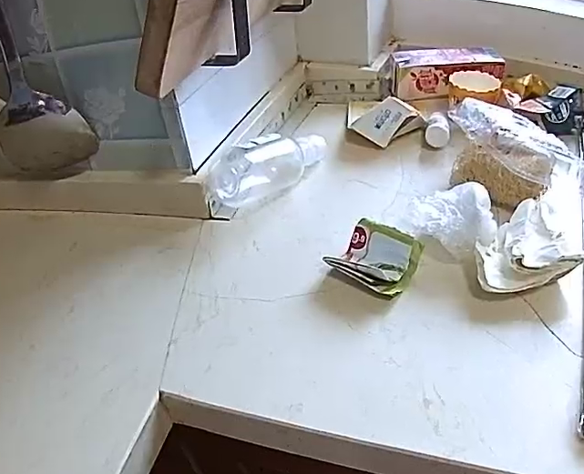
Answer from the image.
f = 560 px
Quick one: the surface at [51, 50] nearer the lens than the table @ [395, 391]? no
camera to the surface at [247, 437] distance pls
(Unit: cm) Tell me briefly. From the viewpoint of this photo, the surface at [247, 437] is 36.5 cm away.
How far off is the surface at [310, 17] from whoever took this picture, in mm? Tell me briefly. From where the picture was taken, the surface at [310, 17] is about 641 mm away.
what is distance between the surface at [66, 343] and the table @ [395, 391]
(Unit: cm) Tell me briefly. From the surface at [66, 343] to the table @ [395, 391] it is 25.7 cm.
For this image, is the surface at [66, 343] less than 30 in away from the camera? yes
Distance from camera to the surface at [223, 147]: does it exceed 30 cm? yes
